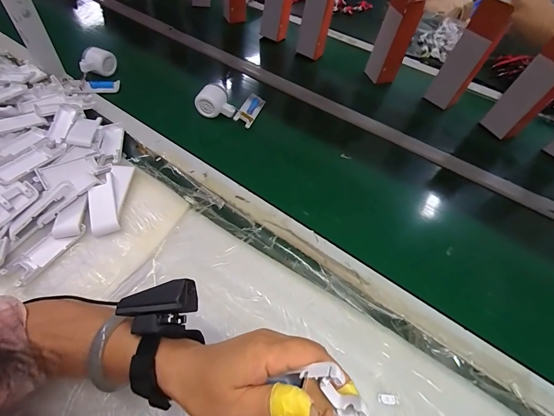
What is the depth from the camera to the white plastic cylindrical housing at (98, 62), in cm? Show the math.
Opposite edges: (79, 62), (117, 62)
Actual size parallel to the image plane ≈ 9.0 cm
Size in pixels = 117 − 79 = 38 px
Focal length ≈ 300 px
Distance = focal length × actual size ÷ size in pixels = 300 × 9.0 ÷ 38 = 71.1 cm
